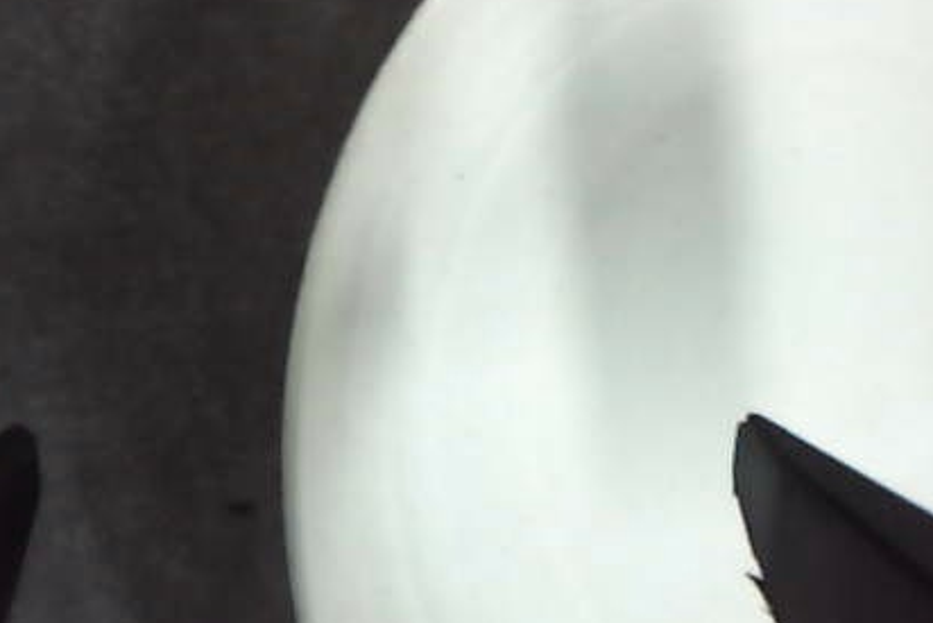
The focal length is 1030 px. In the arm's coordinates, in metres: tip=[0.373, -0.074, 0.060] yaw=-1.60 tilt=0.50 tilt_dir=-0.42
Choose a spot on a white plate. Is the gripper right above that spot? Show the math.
White plate: at (728, 139)
Spot straight below the gripper: (370, 432)
Error right in the picture ≈ 0.063 m
Error up in the picture ≈ 0.045 m
Picture right, in the arm's axes = (cos(yaw), sin(yaw)) = (cos(-1.60), sin(-1.60)) = (-0.029, -1.000)
Picture up, in the arm's axes = (-sin(yaw), cos(yaw)) = (1.000, -0.029)
Move = error right × picture right + error up × picture up = 0.063 × (-0.029, -1.000) + 0.045 × (1.000, -0.029) = (0.043, -0.064) m
Target = tip + move = (0.373, -0.074) + (0.043, -0.064) = (0.416, -0.138) m
Length of the move = √(0.043² + (-0.064)²) = 0.077 m
Lined up (within 0.02 m)? 0.077 ≥ 0.02, so no
